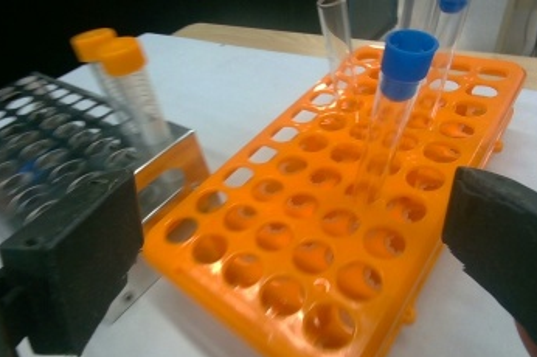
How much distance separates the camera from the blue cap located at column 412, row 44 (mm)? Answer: Roughly 111 millimetres from the viewpoint.
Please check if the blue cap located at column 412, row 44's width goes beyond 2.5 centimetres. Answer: Nope
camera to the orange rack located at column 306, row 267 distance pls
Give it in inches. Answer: Depth: 5.8 inches.
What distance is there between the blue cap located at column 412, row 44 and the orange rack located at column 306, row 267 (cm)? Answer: That's roughly 9.6 centimetres.
